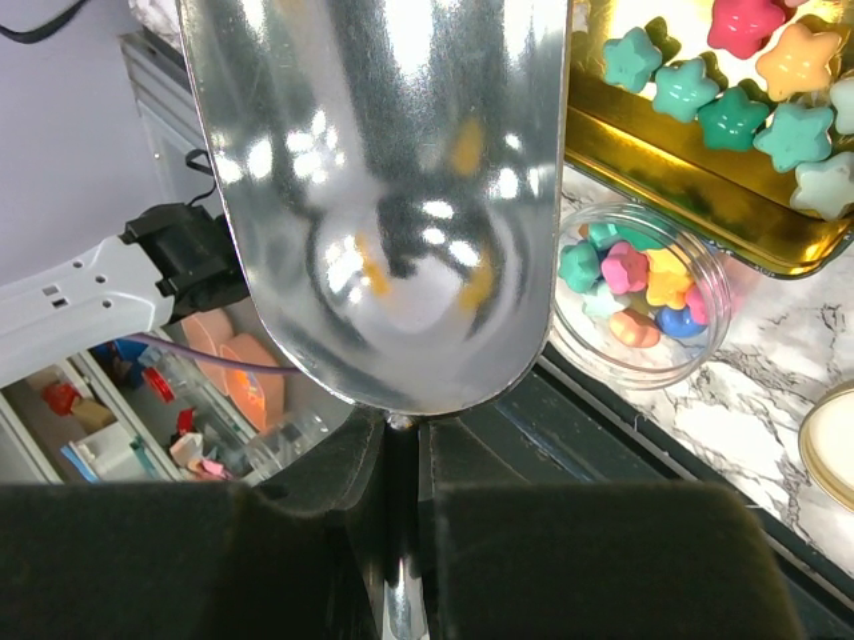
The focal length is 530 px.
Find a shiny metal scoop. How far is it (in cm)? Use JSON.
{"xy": [383, 134], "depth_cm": 8.5}
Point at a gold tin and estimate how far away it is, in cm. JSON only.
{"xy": [727, 196], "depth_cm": 20.4}
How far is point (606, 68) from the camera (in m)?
0.211
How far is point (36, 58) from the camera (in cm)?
51.7
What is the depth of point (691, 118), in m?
0.204
